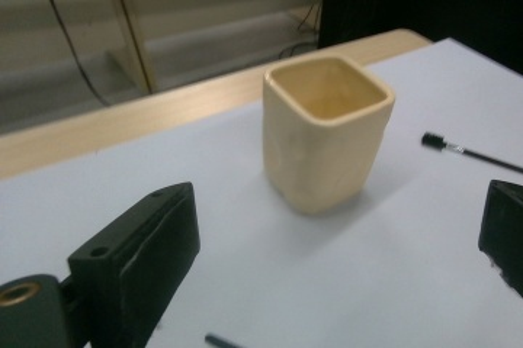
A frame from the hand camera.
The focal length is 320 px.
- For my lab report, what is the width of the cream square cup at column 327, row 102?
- The cream square cup at column 327, row 102 is roughly 9.7 cm across.
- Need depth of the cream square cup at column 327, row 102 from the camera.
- Relative to the camera, the cream square cup at column 327, row 102 sits at a depth of 29.7 cm.
